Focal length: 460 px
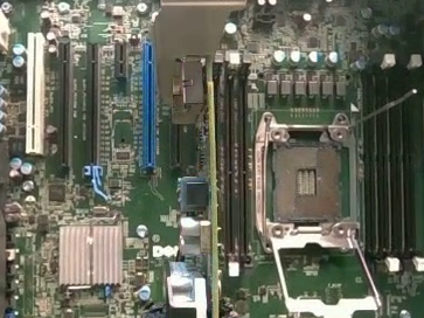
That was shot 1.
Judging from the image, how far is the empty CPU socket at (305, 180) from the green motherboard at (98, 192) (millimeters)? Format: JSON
{"estimate_mm": 151}

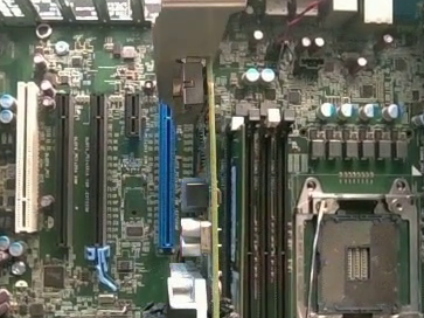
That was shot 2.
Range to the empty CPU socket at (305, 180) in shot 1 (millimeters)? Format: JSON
{"estimate_mm": 347}

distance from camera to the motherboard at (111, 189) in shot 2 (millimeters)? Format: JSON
{"estimate_mm": 270}

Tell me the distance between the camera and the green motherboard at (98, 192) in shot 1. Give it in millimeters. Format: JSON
{"estimate_mm": 312}

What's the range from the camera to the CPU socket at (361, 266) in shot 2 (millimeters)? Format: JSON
{"estimate_mm": 284}

